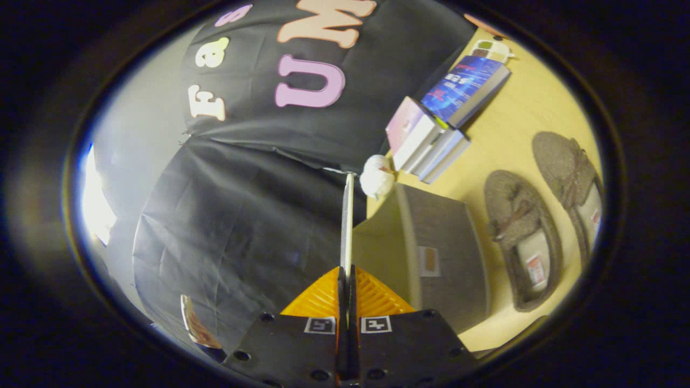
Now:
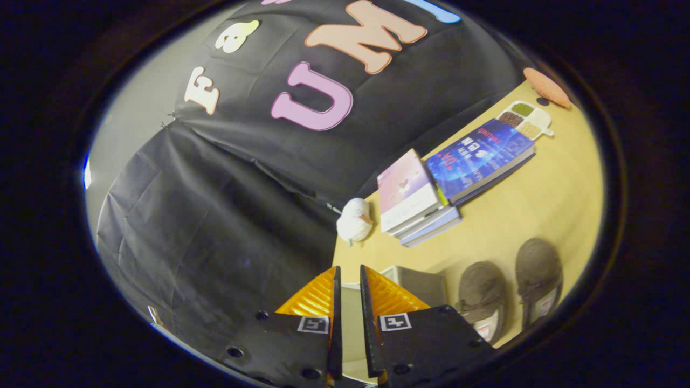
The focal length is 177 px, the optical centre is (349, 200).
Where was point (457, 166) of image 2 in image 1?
[446, 95]
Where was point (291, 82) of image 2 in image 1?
[283, 73]
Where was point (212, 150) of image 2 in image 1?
[234, 150]
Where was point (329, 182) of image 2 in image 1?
[348, 150]
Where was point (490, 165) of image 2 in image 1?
[473, 86]
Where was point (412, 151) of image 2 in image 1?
[407, 97]
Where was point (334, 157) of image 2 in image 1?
[346, 127]
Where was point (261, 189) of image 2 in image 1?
[288, 172]
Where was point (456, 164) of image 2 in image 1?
[445, 95]
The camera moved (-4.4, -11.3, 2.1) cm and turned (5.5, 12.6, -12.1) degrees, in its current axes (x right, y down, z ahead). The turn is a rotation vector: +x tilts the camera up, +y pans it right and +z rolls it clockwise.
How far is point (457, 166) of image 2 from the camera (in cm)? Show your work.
In image 1: (446, 95)
Lens distortion: too large to triangulate
Depth ≈ 35.2 cm
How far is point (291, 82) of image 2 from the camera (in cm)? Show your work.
In image 1: (283, 73)
Lens distortion: too large to triangulate
Depth ≈ 49.9 cm
